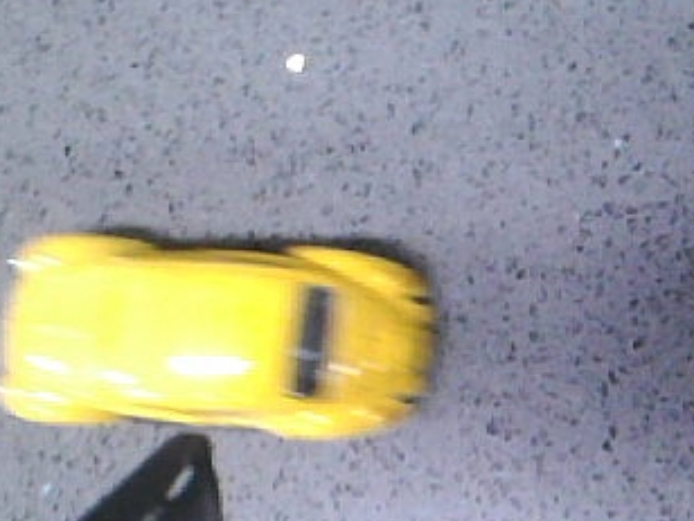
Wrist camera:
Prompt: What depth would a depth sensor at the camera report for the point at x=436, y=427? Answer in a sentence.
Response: Its depth is about 28.3 cm.

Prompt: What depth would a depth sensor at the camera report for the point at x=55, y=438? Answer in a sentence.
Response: Its depth is about 31.0 cm.

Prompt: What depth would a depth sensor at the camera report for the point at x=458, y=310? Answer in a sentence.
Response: Its depth is about 28.5 cm.

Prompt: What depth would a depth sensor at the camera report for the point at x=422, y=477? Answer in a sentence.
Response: Its depth is about 28.3 cm.

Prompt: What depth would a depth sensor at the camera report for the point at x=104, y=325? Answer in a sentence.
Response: Its depth is about 27.7 cm.

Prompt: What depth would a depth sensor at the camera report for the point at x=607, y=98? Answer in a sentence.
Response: Its depth is about 28.0 cm.

